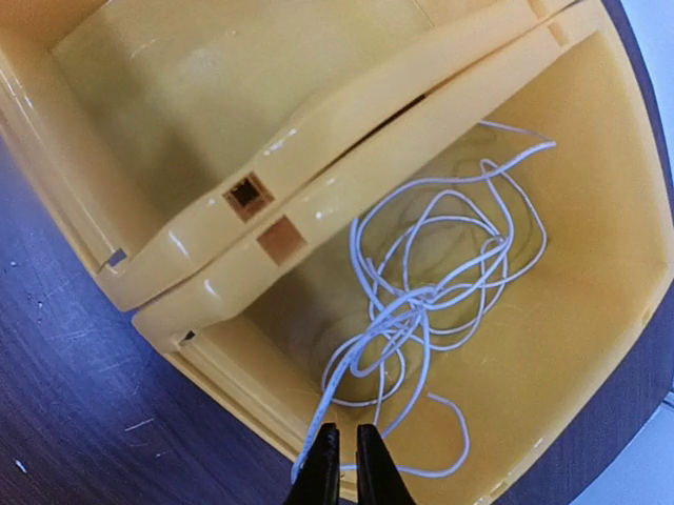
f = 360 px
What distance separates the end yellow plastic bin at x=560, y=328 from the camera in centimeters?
The end yellow plastic bin at x=560, y=328 sits about 12.8 cm away.
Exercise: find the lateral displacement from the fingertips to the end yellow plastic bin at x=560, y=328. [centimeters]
It comes to 9.0 cm to the right.
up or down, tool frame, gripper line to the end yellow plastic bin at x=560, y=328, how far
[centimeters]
Approximately 0.5 cm up.
